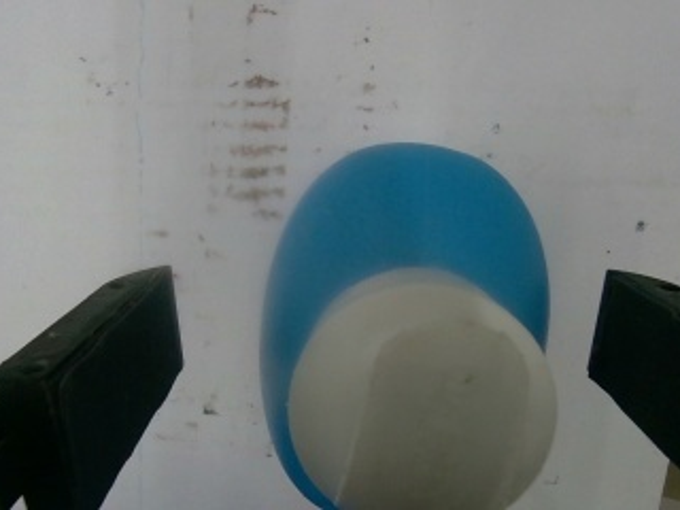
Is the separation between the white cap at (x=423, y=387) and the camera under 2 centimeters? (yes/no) no
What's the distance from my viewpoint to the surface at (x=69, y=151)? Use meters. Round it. Maybe 0.24 meters.
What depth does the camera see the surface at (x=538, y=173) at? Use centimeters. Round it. 23 centimeters from the camera.
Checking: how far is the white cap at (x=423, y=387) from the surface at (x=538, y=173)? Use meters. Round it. Around 0.21 meters.
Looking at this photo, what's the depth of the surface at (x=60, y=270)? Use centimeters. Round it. Approximately 25 centimeters.
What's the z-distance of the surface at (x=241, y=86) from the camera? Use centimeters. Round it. I'd estimate 23 centimeters.
